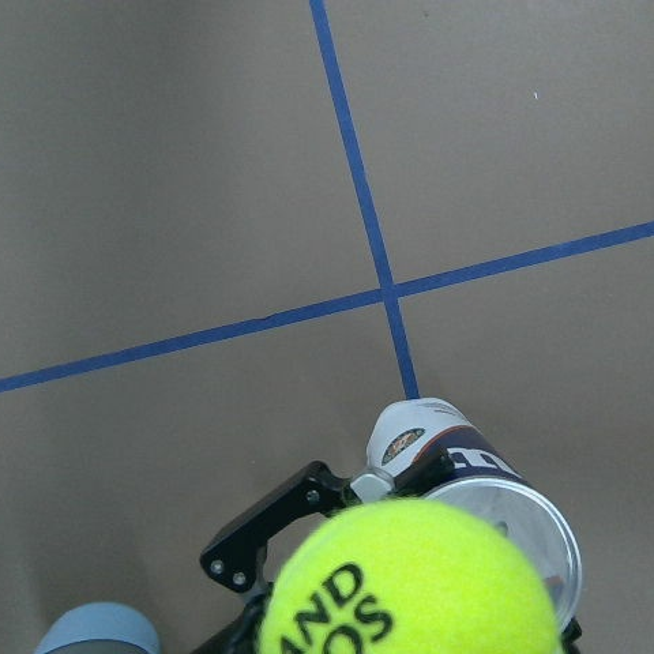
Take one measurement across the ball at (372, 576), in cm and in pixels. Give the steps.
True size ≈ 5.1 cm
Endpoints: (278, 576), (538, 576)
Size in pixels = 538 − 278 = 260 px
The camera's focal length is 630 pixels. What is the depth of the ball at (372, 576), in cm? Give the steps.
Depth = focal length × true size ÷ size in pixels = 630 × 5.1 ÷ 260 = 12.4 cm
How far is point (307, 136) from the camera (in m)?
0.458
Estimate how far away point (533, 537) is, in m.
0.244
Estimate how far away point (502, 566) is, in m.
0.119
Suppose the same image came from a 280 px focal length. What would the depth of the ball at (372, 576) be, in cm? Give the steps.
Depth = focal length × true size ÷ size in pixels = 280 × 5.1 ÷ 260 = 5.5 cm
